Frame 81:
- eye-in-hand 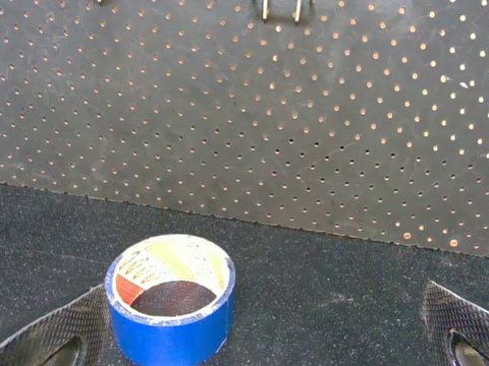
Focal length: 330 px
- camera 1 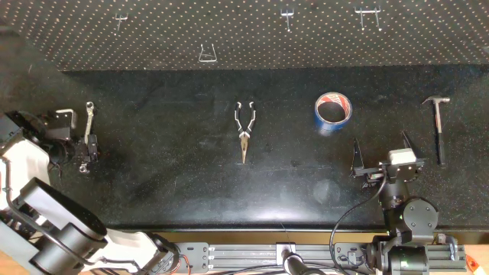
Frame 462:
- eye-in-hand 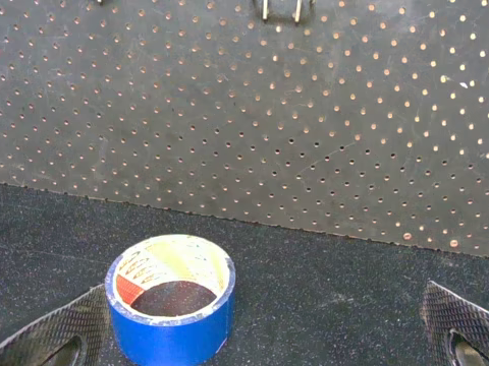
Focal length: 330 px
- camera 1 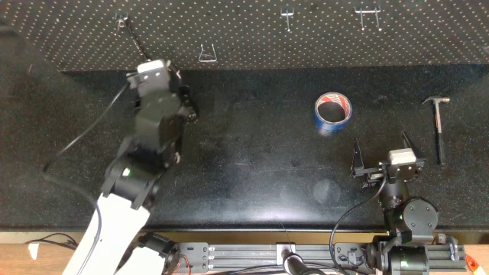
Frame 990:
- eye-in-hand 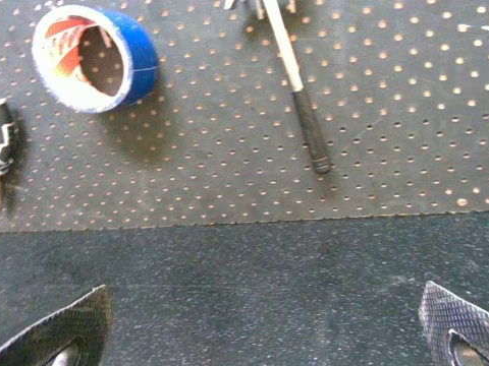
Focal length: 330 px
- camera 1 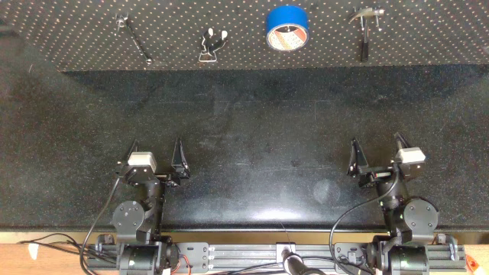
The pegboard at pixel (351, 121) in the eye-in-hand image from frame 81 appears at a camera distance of 12 in.
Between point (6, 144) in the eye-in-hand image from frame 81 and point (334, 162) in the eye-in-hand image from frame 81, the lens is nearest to point (334, 162) in the eye-in-hand image from frame 81.
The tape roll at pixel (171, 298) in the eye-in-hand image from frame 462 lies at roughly 11 in from the camera.
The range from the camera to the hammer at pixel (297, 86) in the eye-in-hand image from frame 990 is 12 in.
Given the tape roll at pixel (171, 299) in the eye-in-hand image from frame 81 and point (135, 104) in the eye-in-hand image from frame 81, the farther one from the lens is point (135, 104) in the eye-in-hand image from frame 81.
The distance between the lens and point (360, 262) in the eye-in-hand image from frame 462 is 13 in.
